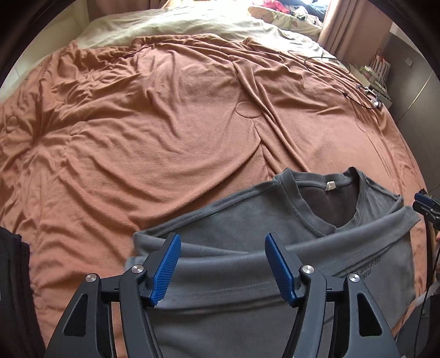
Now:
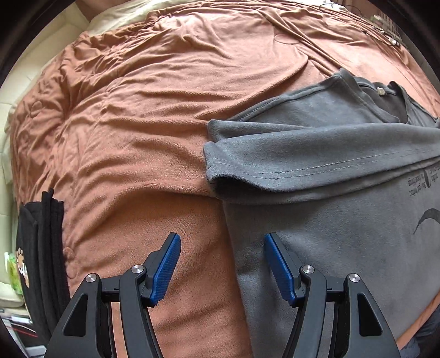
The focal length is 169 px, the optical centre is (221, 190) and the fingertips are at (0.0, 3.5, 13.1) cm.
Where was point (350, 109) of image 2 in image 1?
[276, 222]
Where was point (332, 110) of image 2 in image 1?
[254, 225]
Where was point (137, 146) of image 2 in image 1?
[84, 226]
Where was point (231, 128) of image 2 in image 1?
[150, 245]
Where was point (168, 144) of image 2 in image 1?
[106, 237]
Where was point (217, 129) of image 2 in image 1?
[139, 244]
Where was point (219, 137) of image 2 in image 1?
[141, 251]
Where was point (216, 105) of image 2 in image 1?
[146, 208]
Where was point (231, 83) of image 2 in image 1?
[167, 178]
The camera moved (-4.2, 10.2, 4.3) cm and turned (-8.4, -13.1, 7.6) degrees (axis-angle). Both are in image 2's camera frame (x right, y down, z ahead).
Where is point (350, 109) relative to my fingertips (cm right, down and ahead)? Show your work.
In image 1: (276, 222)
Lens distortion: too large to triangulate
Depth ≈ 14.4 cm
Right of the camera ≈ 15.8 cm
Down from the camera ≈ -9.9 cm
From the fingertips = (right, down, depth) - fingertips = (15.8, -9.9, 14.4) - (0.0, 3.5, 13.1) = (15.8, -13.4, 1.3) cm
Between the fingers? no
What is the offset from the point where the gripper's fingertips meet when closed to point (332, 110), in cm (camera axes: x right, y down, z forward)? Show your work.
In image 1: (254, 225)
Lens distortion: too large to triangulate
Depth ≈ 15.3 cm
Right of the camera ≈ 13.2 cm
Down from the camera ≈ -9.5 cm
From the fingertips = (right, down, depth) - fingertips = (13.2, -9.5, 15.3) - (0.0, 3.5, 13.1) = (13.2, -13.0, 2.2) cm
Between the fingers? no
